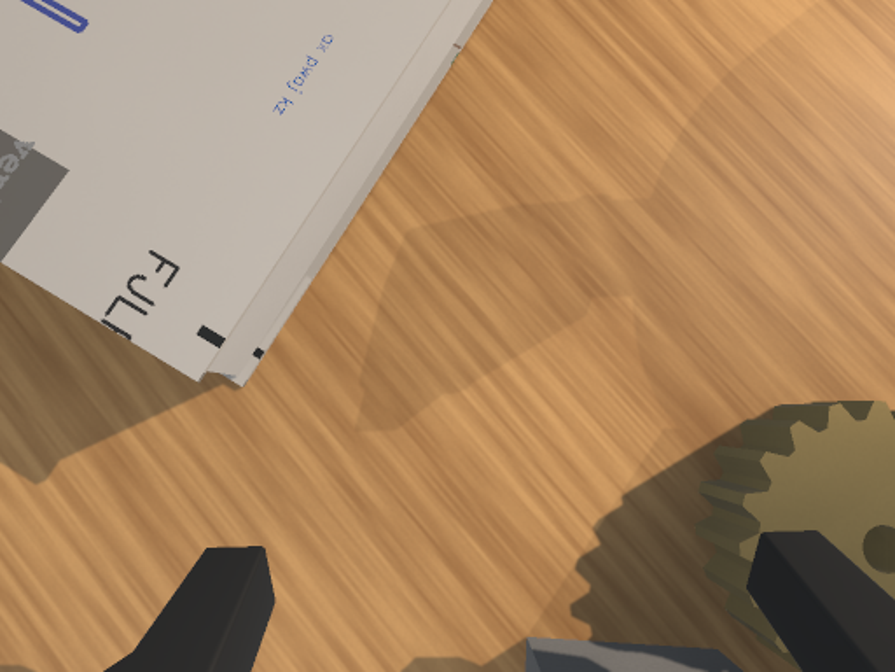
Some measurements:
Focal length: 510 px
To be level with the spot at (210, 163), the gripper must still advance 40 mm.
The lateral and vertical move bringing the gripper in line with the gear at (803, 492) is 56 mm right and 2 mm up.
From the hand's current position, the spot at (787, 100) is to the right.
